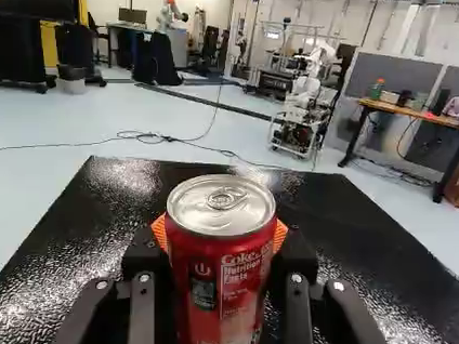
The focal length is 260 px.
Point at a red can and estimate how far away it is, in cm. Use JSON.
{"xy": [210, 240], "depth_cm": 11.1}
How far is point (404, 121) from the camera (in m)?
2.88
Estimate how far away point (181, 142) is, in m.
2.76
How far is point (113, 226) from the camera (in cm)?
30.4
